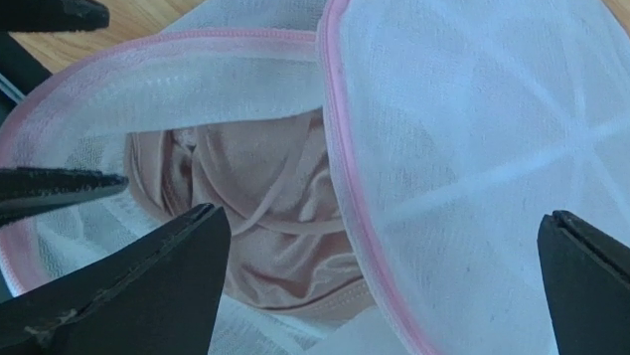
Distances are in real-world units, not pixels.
**Question:** Measure point (x=618, y=37) to point (x=53, y=127), straight line.
**Answer:** 0.196 meters

**Question:** How far is point (x=110, y=231) from me, looking through this camera?
**Answer:** 0.225 meters

**Question:** For this image, determine the depth of point (x=618, y=37).
**Answer:** 0.229 meters

**Question:** I want the one farther from the camera, point (x=53, y=127) or point (x=263, y=339).
**Answer:** point (x=263, y=339)

**Question:** If I'm looking through this camera, how far away is point (x=89, y=340)?
**Answer:** 0.088 meters

**Question:** Point (x=615, y=77) or point (x=557, y=248), farther from camera?
**Answer:** point (x=615, y=77)

**Question:** What is the Euclidean distance between point (x=615, y=77) and point (x=89, y=340)?
**Answer:** 0.191 meters

